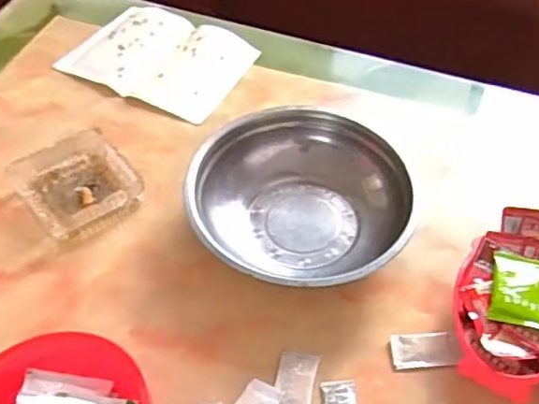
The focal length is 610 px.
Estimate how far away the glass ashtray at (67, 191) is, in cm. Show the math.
Edges: (30, 210), (124, 158)
Real size ≈ 13.0 cm
Size in pixels = √((124 − 30)² + (210 − 158)²) = 107 px
Distance = focal length × real size / size in pixels = 610 × 13.0 / 107 = 74.1 cm
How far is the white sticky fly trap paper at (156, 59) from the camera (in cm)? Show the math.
Edges: (52, 66), (260, 52)
Real size ≈ 31.1 cm
Size in pixels = √((260 − 52)² + (66 − 52)²) = 208 px
Distance = focal length × real size / size in pixels = 610 × 31.1 / 208 = 91.2 cm
